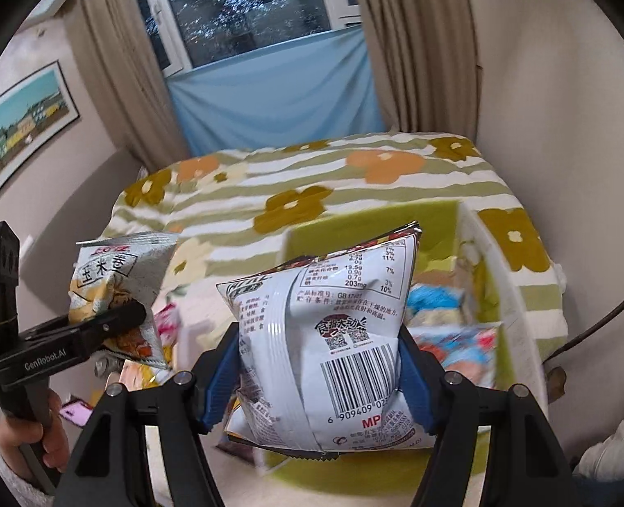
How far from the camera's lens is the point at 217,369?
77 millimetres

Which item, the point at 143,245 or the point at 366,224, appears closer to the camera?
the point at 143,245

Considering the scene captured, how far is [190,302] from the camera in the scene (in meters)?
0.455

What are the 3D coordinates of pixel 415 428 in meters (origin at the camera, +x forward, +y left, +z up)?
(0.078, -0.042, -0.071)

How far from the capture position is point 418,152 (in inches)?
37.26

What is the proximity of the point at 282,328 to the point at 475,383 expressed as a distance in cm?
20.0

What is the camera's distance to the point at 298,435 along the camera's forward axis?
8.2 centimetres

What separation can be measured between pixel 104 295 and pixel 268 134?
4.962 ft

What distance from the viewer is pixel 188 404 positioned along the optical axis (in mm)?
62

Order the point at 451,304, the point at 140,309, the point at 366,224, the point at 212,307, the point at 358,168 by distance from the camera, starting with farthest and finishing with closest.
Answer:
the point at 358,168, the point at 212,307, the point at 366,224, the point at 451,304, the point at 140,309

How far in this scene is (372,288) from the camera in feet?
0.320

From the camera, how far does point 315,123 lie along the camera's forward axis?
135.3cm

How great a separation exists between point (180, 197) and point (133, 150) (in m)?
0.703

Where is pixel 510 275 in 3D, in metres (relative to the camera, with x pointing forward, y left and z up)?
(0.197, -0.202, -0.020)

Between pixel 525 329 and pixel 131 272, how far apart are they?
32.6cm

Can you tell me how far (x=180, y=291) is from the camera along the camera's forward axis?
487mm

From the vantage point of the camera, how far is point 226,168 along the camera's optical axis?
1.154 metres

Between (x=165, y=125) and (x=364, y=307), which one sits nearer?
(x=364, y=307)

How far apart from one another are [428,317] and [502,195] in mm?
724

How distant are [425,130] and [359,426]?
1.480 m

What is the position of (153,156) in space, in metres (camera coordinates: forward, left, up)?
(1.303, 1.023, 0.638)

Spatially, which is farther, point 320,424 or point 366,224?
point 366,224

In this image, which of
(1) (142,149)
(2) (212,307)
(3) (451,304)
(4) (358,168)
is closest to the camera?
(3) (451,304)
